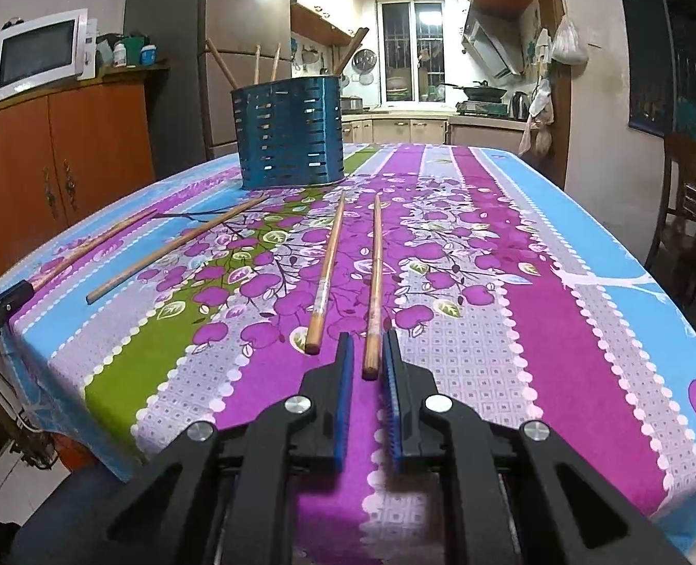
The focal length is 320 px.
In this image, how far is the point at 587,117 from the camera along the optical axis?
101.0 cm

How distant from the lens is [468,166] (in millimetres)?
472

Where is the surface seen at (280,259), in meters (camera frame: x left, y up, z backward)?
(0.047, 0.016, -0.217)

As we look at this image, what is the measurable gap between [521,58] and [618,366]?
2453mm

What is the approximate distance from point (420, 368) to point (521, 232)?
19.3cm

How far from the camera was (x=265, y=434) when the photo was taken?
0.066 m

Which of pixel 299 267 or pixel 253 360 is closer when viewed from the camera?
pixel 253 360

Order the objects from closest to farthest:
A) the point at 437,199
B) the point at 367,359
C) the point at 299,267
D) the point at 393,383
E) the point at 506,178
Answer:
the point at 393,383, the point at 367,359, the point at 299,267, the point at 437,199, the point at 506,178

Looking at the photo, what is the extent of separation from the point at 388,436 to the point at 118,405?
0.119 meters

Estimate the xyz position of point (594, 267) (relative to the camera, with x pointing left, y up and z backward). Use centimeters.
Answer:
(-17.6, 0.9, -17.7)

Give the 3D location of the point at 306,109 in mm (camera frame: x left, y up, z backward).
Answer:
(52, 202, -332)

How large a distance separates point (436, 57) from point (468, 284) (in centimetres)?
381.5

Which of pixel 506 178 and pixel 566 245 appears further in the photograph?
pixel 506 178

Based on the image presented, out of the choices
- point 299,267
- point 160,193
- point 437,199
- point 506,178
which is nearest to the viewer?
point 299,267

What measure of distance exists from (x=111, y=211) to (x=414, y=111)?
3.132 metres

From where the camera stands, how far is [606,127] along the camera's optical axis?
3.273ft

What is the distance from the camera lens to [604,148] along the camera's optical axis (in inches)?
41.42

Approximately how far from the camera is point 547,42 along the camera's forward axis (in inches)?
37.60

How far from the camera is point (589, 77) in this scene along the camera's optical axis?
905 millimetres

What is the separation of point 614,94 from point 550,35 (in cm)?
42.9

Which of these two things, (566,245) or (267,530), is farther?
(566,245)

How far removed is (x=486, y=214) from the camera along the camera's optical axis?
270 millimetres

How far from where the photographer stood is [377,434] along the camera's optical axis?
0.326ft
